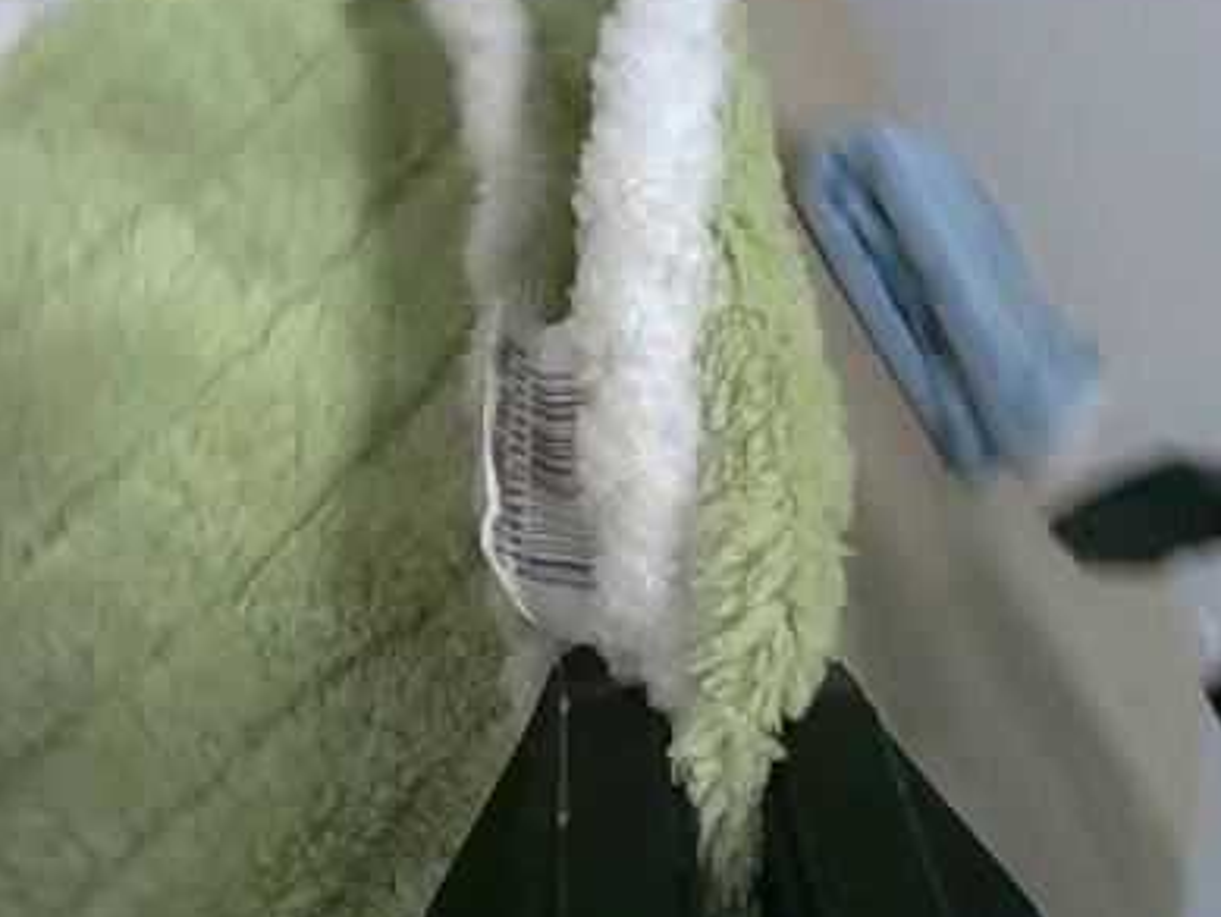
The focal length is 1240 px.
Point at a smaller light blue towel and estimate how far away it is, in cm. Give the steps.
Pixel: (996, 375)
Opposite edges: (838, 134), (1049, 450)
Apparent size = √((1049 − 838)² + (450 − 134)²) = 380 px
Real size ≈ 15.2 cm
Distance from the camera = focal length × real size / apparent size = 1240 × 15.2 / 380 = 49.6 cm
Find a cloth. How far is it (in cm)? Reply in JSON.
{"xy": [117, 673], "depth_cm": 10.3}
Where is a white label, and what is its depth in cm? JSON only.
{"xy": [535, 526], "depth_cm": 8.9}
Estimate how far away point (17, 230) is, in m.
0.112
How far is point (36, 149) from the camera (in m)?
0.116
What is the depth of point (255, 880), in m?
0.099
